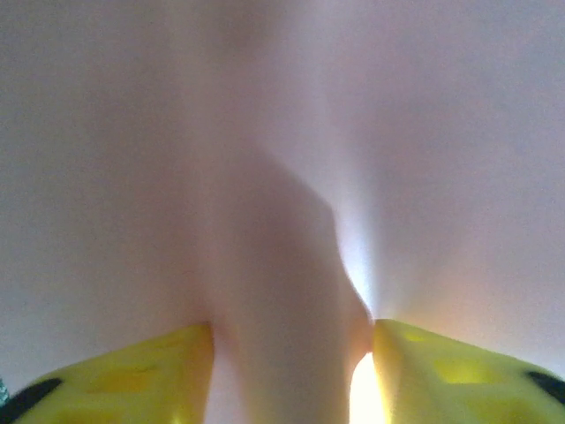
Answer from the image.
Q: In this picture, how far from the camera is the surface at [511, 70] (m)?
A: approx. 0.072 meters
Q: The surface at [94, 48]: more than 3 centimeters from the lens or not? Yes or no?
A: yes
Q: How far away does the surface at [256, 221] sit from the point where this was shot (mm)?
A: approx. 83 millimeters
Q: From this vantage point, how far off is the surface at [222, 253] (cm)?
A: approx. 8.6 centimeters
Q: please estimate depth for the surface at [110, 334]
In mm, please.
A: approx. 94 millimeters
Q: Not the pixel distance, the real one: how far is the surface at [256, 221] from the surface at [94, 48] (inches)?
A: approx. 2.0 inches
